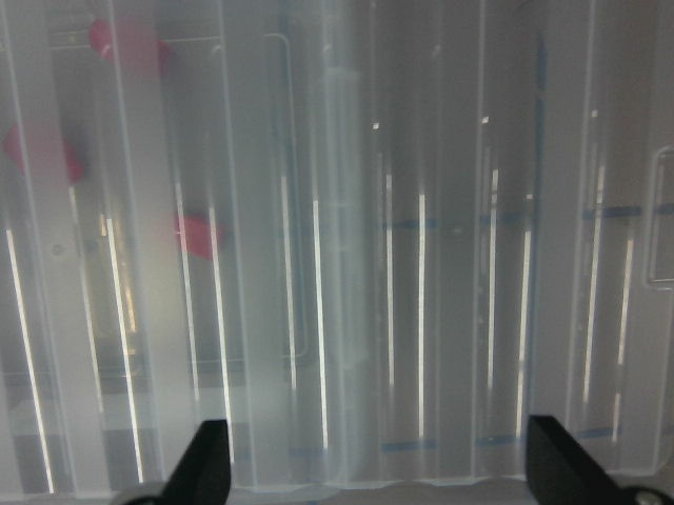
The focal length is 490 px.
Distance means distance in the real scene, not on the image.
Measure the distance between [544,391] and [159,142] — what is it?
0.301 meters

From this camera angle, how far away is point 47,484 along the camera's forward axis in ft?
1.119

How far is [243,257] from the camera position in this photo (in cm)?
31.3

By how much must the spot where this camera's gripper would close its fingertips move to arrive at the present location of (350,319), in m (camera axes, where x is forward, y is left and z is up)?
(0.163, 0.006, 0.014)

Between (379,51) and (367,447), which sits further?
(367,447)

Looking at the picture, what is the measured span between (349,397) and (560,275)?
0.162 meters

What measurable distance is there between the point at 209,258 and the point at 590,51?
26.6 centimetres

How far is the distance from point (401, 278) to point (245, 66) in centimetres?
16.2

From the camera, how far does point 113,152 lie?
0.979 feet

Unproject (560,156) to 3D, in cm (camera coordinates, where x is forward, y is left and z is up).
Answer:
(30.2, -13.5, 5.8)

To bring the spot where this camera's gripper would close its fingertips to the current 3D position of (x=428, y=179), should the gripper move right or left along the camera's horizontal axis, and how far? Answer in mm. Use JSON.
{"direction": "right", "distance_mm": 42}

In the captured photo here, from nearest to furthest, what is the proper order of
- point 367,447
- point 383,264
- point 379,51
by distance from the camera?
1. point 379,51
2. point 383,264
3. point 367,447

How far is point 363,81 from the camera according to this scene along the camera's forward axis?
293mm

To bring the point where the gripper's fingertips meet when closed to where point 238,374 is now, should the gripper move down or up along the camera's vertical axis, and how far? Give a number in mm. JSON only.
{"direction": "down", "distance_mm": 24}

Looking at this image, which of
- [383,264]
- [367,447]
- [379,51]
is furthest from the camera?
[367,447]

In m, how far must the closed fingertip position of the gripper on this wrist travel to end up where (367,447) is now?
0.196

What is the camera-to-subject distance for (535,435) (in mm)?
139

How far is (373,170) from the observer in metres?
0.303

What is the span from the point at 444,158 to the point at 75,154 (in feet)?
0.747

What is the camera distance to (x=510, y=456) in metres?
0.342

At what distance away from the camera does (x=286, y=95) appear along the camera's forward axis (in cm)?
29.4

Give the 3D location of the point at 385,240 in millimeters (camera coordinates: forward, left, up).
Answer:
(312, -27, 6)

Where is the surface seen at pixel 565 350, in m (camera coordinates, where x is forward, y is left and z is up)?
(0.327, -0.149, -0.069)

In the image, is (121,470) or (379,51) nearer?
(379,51)

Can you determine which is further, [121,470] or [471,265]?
[121,470]

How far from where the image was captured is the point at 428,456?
34.1 centimetres

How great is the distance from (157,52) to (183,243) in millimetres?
116
